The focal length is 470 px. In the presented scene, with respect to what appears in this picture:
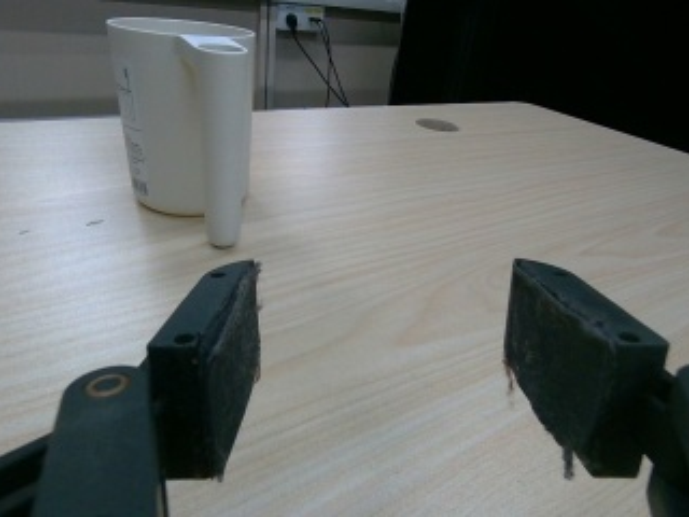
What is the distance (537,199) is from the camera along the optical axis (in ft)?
1.186

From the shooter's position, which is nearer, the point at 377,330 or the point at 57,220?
the point at 377,330

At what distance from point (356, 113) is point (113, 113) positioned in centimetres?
122.4

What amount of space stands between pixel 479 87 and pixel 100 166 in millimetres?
1363

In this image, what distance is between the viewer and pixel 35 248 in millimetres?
229

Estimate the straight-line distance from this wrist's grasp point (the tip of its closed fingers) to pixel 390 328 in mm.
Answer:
97

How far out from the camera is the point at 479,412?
0.562 feet

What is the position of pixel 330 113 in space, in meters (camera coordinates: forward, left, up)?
(0.514, 0.015, 0.160)

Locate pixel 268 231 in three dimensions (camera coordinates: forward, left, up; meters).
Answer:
(0.270, 0.044, 0.016)

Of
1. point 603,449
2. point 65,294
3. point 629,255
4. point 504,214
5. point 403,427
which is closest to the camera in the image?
point 603,449

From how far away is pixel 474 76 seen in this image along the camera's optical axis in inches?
56.40

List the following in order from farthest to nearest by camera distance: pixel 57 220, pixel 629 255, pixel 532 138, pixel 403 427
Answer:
pixel 532 138 > pixel 629 255 > pixel 57 220 > pixel 403 427

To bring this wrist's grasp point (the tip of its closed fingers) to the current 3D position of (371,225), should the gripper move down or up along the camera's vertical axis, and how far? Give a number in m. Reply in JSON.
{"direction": "up", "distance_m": 0.028}

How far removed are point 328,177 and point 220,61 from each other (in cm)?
16.5

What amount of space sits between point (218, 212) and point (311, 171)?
13.7 centimetres

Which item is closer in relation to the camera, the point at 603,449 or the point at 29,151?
the point at 603,449

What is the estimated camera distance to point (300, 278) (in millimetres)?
232

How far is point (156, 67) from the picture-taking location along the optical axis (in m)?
0.225

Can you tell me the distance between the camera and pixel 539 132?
1.812 feet

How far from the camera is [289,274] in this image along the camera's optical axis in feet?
0.770

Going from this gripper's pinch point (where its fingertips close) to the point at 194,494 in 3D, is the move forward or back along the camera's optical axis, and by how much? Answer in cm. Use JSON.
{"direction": "forward", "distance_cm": 1.9}

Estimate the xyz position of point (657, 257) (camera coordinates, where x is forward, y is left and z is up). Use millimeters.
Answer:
(297, -201, 1)

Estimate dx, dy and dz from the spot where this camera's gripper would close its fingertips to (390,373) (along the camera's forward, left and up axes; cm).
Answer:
(6.9, -0.8, -3.7)

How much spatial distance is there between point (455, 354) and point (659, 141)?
3.871 ft

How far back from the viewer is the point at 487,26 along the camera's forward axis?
1.365m

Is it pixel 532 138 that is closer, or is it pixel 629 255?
pixel 629 255

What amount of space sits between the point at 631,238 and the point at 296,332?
0.253 meters
